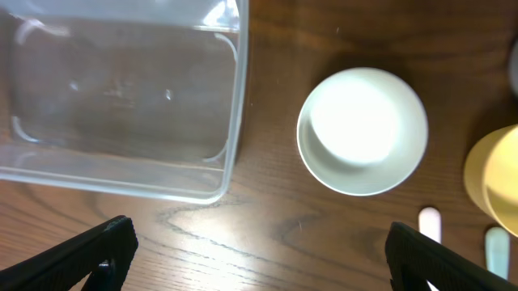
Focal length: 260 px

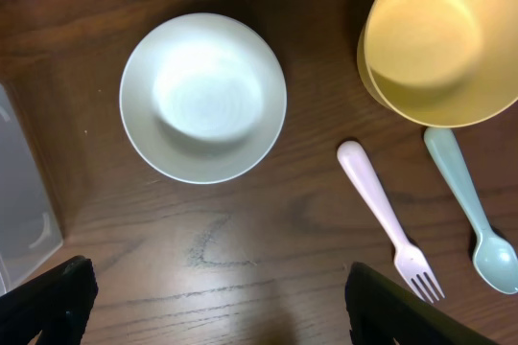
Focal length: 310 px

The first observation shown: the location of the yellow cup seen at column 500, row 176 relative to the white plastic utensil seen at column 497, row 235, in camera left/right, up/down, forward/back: 0.004 m right, 0.063 m up and 0.000 m forward
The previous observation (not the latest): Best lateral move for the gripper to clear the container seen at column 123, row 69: right.
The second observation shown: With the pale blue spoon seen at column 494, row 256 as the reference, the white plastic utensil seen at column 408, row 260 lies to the left in the picture.
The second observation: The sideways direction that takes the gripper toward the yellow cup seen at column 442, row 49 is right.
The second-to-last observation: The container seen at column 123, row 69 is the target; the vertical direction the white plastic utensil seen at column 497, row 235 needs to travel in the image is up.
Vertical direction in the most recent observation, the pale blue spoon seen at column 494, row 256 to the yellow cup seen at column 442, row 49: up.
